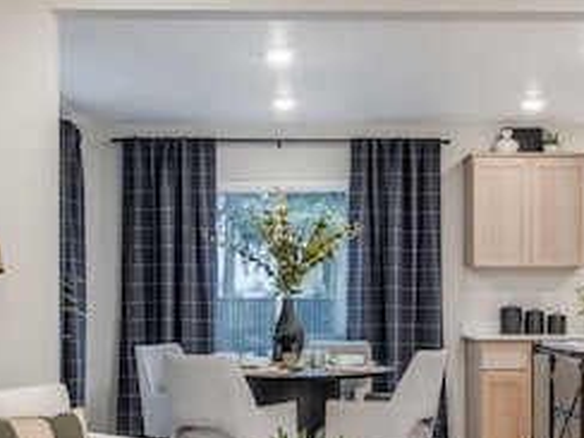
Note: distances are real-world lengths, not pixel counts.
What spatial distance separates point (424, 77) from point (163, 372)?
234 cm

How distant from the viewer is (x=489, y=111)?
688cm

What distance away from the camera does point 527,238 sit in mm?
7039

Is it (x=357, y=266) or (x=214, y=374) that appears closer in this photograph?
(x=214, y=374)

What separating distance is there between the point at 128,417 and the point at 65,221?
1556 millimetres

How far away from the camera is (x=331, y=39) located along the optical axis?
5013 millimetres

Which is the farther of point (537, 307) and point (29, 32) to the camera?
point (537, 307)

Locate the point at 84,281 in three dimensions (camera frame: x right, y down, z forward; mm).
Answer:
(-1520, 463, 7106)

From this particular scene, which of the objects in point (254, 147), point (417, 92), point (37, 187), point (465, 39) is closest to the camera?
point (37, 187)

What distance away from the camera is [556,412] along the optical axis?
6.28 metres

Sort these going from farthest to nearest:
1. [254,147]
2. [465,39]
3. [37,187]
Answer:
[254,147] → [465,39] → [37,187]

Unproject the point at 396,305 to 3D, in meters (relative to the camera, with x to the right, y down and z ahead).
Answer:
(0.78, 0.64, 7.07)

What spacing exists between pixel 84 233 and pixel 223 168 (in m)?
1.14

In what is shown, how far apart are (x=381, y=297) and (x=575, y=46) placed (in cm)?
270

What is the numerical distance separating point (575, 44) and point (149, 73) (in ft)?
7.92

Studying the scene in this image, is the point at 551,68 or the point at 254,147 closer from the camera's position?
the point at 551,68

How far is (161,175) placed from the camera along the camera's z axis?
7202 mm

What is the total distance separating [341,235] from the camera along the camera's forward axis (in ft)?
17.8

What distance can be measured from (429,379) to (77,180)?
3.16 m

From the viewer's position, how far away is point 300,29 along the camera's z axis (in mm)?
4811

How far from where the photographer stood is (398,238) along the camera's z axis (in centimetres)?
713

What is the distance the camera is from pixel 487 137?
24.0ft

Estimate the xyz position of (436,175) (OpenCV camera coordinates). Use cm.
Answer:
(109, -32, 721)
